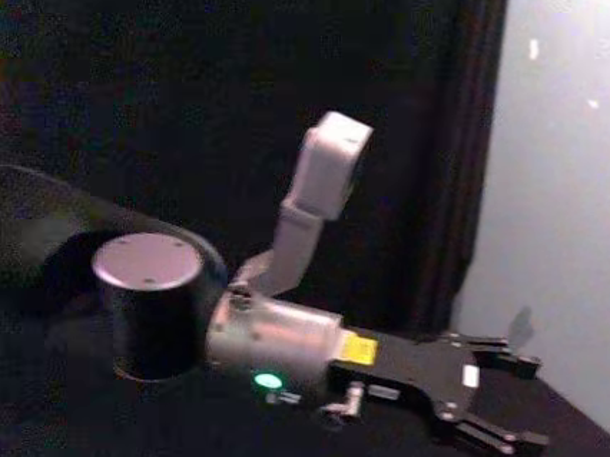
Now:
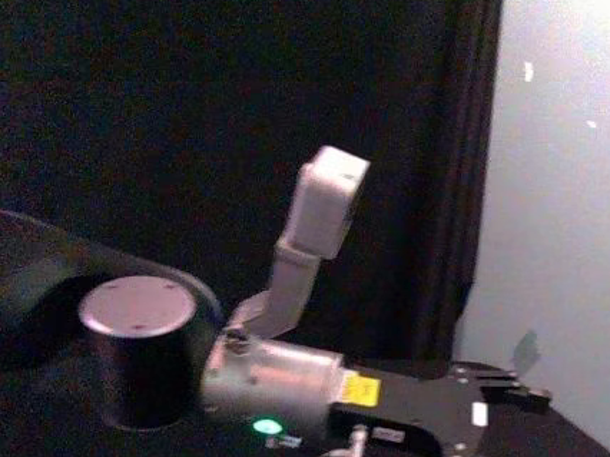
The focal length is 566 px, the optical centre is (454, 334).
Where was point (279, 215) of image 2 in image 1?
[283, 187]
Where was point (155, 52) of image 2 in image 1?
[162, 16]
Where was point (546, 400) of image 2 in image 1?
[534, 366]
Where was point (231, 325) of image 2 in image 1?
[236, 282]
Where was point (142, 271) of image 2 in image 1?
[151, 229]
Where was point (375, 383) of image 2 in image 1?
[373, 343]
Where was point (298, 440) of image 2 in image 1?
[298, 397]
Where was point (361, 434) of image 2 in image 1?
[357, 390]
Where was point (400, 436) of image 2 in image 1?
[395, 394]
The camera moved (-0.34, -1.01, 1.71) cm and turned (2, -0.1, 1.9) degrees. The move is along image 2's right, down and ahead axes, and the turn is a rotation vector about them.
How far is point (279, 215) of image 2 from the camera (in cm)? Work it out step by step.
Match in image 1: (283, 187)
Lens distortion: small
With the camera's turn undone = (283, 187) rotated by (-2, 0.1, -1.9) degrees = (281, 214)
Shift in x = 281 − 279 = 2 px, too small to triangulate
Estimated depth ≈ 90.0 cm
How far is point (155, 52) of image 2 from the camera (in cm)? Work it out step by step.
Match in image 1: (162, 16)
Lens distortion: small
With the camera's turn undone = (162, 16) rotated by (-2, 0.1, -1.9) degrees = (159, 51)
Shift in x = 159 − 155 = 4 px, too small to triangulate
Estimated depth ≈ 77.2 cm
